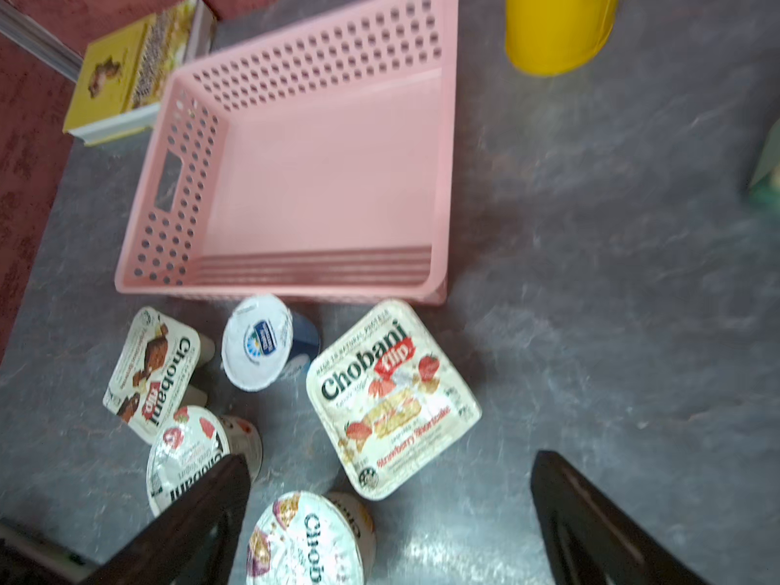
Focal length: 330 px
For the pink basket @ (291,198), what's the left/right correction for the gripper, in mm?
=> 111 millimeters left
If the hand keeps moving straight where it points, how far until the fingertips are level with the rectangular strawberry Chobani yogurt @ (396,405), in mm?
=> 121 millimeters
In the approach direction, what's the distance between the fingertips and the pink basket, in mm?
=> 319 millimeters
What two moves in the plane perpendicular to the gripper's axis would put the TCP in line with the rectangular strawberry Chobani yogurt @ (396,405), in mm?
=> 7 millimeters right and 97 millimeters down
